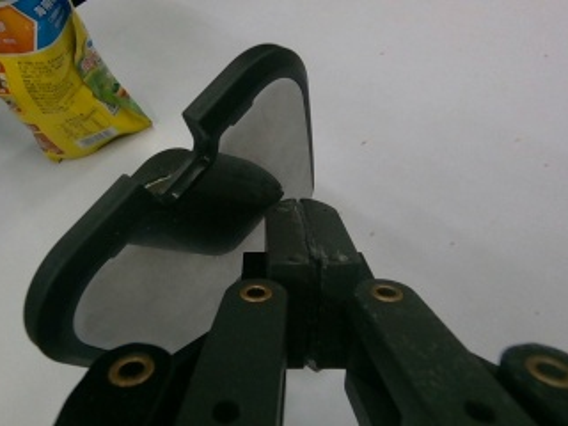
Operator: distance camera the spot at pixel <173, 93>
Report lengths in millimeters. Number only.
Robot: 337
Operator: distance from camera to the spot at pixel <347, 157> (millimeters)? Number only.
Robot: 256
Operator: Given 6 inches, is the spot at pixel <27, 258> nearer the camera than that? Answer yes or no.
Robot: No.
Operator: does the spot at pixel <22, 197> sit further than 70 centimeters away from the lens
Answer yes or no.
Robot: No.
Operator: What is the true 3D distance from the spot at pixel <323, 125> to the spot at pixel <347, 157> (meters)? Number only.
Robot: 0.035
